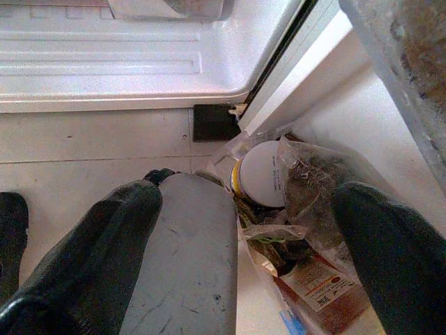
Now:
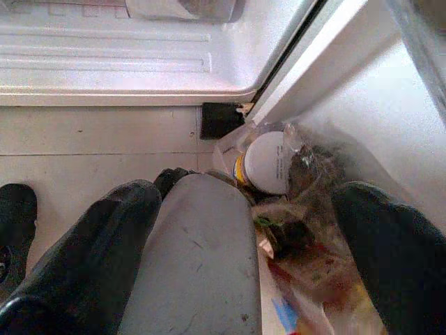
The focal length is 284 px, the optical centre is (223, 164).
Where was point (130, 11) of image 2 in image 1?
[115, 11]
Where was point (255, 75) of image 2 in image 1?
[247, 75]
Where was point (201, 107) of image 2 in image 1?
[192, 109]
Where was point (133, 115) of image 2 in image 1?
[123, 119]
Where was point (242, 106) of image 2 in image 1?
[235, 107]
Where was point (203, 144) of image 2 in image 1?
[196, 146]
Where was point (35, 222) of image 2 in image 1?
[27, 230]
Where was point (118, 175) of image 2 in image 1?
[110, 181]
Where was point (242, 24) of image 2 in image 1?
[233, 22]
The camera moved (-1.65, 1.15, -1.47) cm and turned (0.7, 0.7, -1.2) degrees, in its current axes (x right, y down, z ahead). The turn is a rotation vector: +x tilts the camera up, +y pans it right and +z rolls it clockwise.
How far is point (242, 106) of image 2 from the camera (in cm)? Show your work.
Same point in image 1: (235, 107)
Lens distortion: small
Without the rotation = (235, 107) rotated by (-0.7, -0.7, 1.2) degrees = (233, 111)
Parallax in x = 233 - 242 = -9 px, too small to triangulate
Depth by eye ≈ 48.5 cm
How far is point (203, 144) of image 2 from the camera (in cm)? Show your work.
Same point in image 1: (196, 146)
Lens distortion: small
Without the rotation = (196, 146) rotated by (-0.7, -0.7, 1.2) degrees = (193, 149)
Parallax in x = 193 - 203 = -10 px
Pixels from centre = 193 - 223 = -30 px
Depth = (focal length * move right - pixels from centre * move ahead) / parallax = (284 * (-1.65) - (-30) * (-1.47)) / (-10) = (-468.6 - 44.1) / (-10) = -512.7 / (-10) = 51.3 cm
